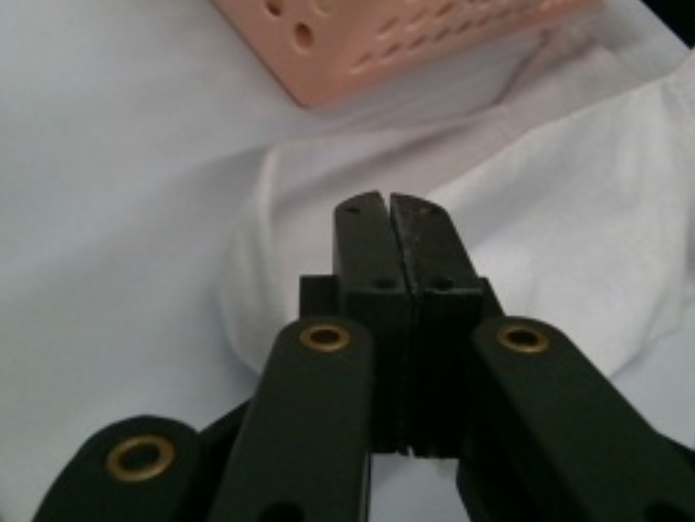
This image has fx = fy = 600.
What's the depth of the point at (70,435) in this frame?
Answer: 117 millimeters
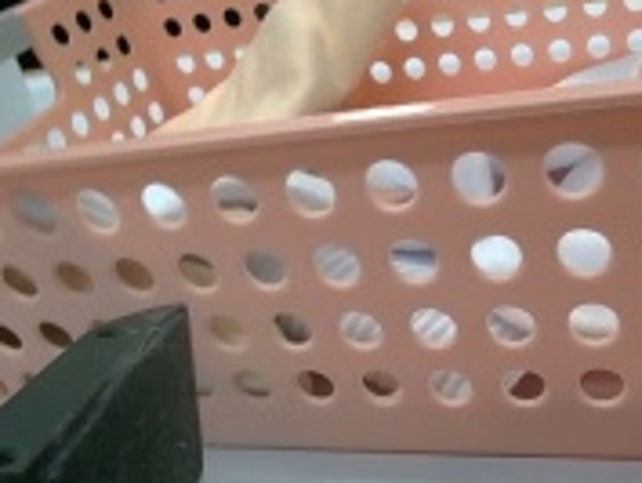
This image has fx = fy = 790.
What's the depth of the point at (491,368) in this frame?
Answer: 149 millimeters
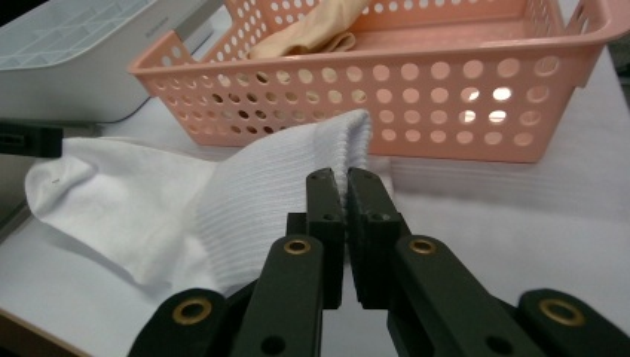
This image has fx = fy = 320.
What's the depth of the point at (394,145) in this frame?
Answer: 215 millimeters
